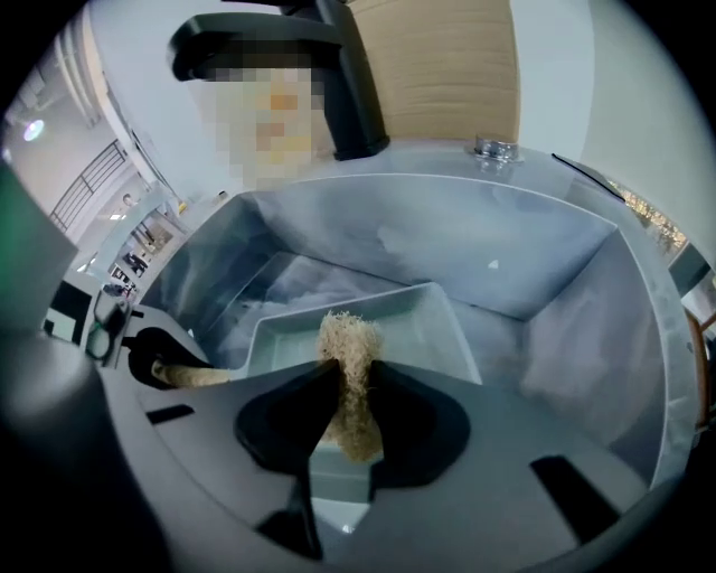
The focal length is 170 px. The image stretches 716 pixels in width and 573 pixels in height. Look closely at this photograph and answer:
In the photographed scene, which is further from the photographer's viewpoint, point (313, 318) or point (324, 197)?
point (313, 318)

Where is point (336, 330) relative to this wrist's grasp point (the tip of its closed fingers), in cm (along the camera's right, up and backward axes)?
(-0.9, 1.8, -1.0)

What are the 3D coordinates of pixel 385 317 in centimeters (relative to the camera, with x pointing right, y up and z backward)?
(2.8, -3.8, -17.5)

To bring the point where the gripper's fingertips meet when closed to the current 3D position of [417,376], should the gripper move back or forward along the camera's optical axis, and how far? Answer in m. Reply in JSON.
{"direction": "back", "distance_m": 0.036}

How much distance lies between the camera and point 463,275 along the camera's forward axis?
0.139 metres

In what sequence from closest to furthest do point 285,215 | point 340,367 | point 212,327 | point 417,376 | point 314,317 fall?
point 417,376
point 340,367
point 314,317
point 285,215
point 212,327

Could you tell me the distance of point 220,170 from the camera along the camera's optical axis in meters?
0.465

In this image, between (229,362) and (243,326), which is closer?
(229,362)

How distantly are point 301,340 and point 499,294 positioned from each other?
21.4 centimetres

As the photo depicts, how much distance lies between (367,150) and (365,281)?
0.151 m

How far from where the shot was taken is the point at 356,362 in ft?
0.296

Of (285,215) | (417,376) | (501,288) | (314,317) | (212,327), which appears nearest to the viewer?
(417,376)

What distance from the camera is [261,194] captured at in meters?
0.191

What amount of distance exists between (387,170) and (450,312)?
0.122 metres

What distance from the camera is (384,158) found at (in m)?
0.125

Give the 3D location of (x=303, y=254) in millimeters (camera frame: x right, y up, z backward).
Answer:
(-95, 47, -285)

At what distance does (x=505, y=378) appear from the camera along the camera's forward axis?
0.378 ft

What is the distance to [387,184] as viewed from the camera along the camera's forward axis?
10.7 centimetres

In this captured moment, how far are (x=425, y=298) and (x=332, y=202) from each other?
125 millimetres

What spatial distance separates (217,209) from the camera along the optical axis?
207mm

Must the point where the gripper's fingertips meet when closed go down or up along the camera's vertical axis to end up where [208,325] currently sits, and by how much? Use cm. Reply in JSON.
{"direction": "down", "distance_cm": 2.3}

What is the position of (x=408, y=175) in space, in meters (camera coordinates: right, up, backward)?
(0.032, 0.067, -0.095)

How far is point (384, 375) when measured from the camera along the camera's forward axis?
0.263 ft

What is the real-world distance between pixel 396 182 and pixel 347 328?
10.4 centimetres

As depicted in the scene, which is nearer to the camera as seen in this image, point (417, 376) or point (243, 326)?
point (417, 376)

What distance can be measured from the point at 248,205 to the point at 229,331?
0.672 ft

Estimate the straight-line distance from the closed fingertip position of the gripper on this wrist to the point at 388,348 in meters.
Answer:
0.068
